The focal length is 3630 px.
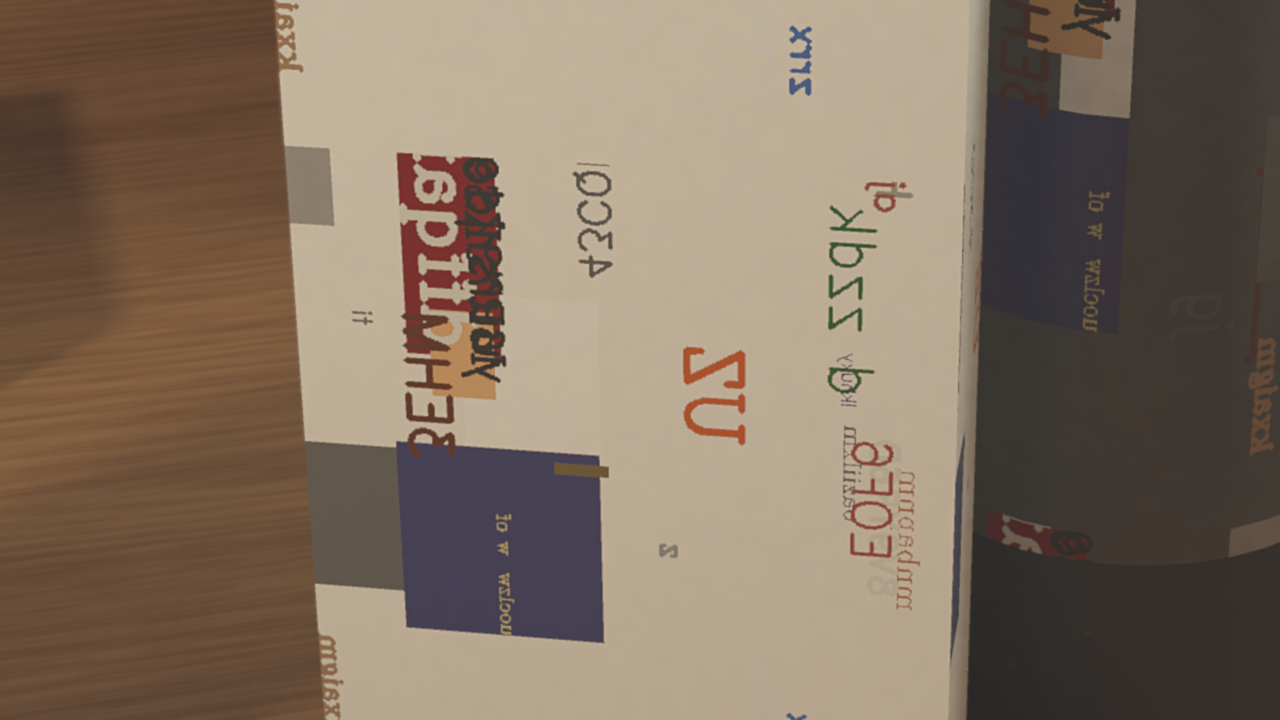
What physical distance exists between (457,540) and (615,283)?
0.164 feet

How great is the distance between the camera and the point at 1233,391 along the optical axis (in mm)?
548

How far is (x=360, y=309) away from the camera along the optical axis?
0.509 meters

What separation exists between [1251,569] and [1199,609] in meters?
0.010

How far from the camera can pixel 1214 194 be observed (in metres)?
0.530

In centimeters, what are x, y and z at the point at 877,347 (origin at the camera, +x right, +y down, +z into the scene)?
(3.3, -0.2, 49.8)

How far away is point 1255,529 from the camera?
562mm

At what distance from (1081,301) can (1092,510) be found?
36 millimetres

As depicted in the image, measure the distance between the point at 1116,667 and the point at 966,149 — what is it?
11.9 cm

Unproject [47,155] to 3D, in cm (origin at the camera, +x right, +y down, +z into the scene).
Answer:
(-12.9, -4.4, 78.9)

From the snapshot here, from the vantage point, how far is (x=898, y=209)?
1.600 ft

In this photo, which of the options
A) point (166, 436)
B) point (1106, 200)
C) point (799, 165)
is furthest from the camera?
point (166, 436)

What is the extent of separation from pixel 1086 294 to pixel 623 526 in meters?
0.079

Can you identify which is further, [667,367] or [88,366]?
[88,366]

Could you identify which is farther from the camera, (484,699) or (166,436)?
(166,436)

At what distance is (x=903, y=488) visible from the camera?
0.508m

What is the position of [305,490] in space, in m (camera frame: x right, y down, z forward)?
(-0.061, 0.024, 0.663)

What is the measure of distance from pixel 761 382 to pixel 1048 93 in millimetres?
64

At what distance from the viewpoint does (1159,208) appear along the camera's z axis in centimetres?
53.1

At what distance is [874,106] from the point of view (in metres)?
0.481

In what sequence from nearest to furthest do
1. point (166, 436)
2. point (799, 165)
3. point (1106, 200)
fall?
point (799, 165) → point (1106, 200) → point (166, 436)

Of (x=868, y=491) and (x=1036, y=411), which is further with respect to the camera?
(x=1036, y=411)

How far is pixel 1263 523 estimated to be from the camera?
1.844 feet
